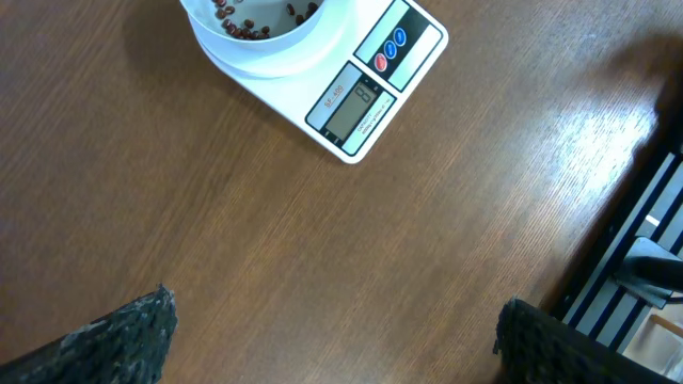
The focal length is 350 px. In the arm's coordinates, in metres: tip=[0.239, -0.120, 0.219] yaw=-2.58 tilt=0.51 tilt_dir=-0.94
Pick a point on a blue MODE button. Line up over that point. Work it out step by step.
Blue MODE button: pixel (399, 33)
Going straight down, the gripper lands at: (349, 240)
Offset right in the image ~ 0.044 m
Offset up in the image ~ 0.187 m
Image right, in the arm's axes = (cos(yaw), sin(yaw)) = (cos(-2.58), sin(-2.58)) = (-0.846, -0.533)
Image up, in the arm's axes = (-sin(yaw), cos(yaw)) = (0.533, -0.846)
Move = offset right * image right + offset up * image up = 0.044 * (-0.846, -0.533) + 0.187 * (0.533, -0.846) = (0.062, -0.182) m
New position = tip + move = (0.239, -0.120) + (0.062, -0.182) = (0.301, -0.302) m
Distance to move = sqrt(0.062**2 + (-0.182)**2) = 0.192 m
Lined up to begin with (within 0.02 m)? 0.192 >= 0.02, so no
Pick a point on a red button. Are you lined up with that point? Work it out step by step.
Red button: pixel (380, 59)
Going straight down, the gripper lands at: (349, 240)
Offset right in the image ~ 0.027 m
Offset up in the image ~ 0.164 m
Image right, in the arm's axes = (cos(yaw), sin(yaw)) = (cos(-2.58), sin(-2.58)) = (-0.846, -0.533)
Image up, in the arm's axes = (-sin(yaw), cos(yaw)) = (0.533, -0.846)
Move = offset right * image right + offset up * image up = 0.027 * (-0.846, -0.533) + 0.164 * (0.533, -0.846) = (0.065, -0.153) m
New position = tip + move = (0.239, -0.120) + (0.065, -0.153) = (0.304, -0.273) m
Distance to move = sqrt(0.065**2 + (-0.153)**2) = 0.166 m
Lined up (within 0.02 m)? 0.166 >= 0.02, so no
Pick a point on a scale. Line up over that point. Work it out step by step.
Scale: pixel (335, 74)
Going straight down, the gripper lands at: (349, 240)
Offset right in the image ~ -0.013 m
Offset up in the image ~ 0.149 m
Image right, in the arm's axes = (cos(yaw), sin(yaw)) = (cos(-2.58), sin(-2.58)) = (-0.846, -0.533)
Image up, in the arm's axes = (-sin(yaw), cos(yaw)) = (0.533, -0.846)
Move = offset right * image right + offset up * image up = -0.013 * (-0.846, -0.533) + 0.149 * (0.533, -0.846) = (0.090, -0.119) m
New position = tip + move = (0.239, -0.120) + (0.090, -0.119) = (0.329, -0.239) m
Distance to move = sqrt(0.090**2 + (-0.119)**2) = 0.149 m
Lined up to begin with (within 0.02 m)? 0.149 >= 0.02, so no
